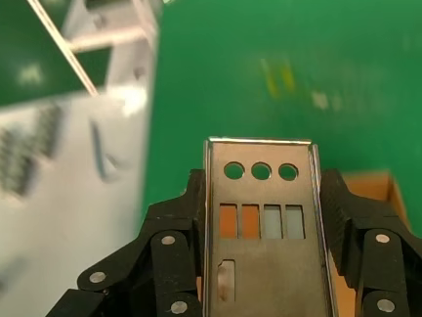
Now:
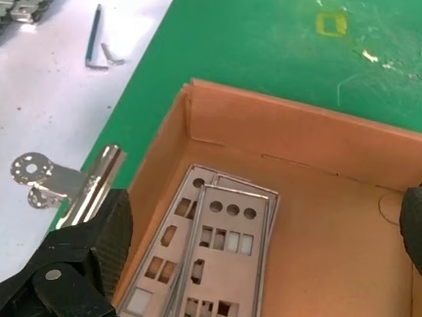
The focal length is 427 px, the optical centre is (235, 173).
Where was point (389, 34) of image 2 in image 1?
[329, 72]
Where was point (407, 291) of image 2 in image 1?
hidden
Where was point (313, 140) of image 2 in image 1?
hidden
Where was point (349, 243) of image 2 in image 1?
hidden
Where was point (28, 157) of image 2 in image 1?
hidden
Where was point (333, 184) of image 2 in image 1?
hidden
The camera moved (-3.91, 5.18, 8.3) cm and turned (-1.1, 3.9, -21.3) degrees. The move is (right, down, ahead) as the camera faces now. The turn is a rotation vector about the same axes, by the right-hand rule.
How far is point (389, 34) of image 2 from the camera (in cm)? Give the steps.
In image 1: (329, 72)
Lens distortion: small
Without the rotation = (329, 72) rotated by (1.1, -3.9, 21.3) degrees = (331, 100)
Parallax in y = 100 − 34 = 66 px
Pixels from centre = 100 − 173 = -73 px
Depth = (focal length × move down − pixels from centre × move ahead) / parallax = (427 × 5.18 − (-73) × 8.3) / 66 = (2211.86 − (-605.9)) / 66 = 2817.76 / 66 = 42.7 cm
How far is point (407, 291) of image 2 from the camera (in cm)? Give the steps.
In image 1: hidden, so can't triangulate
Estimated depth ≈ 26.9 cm
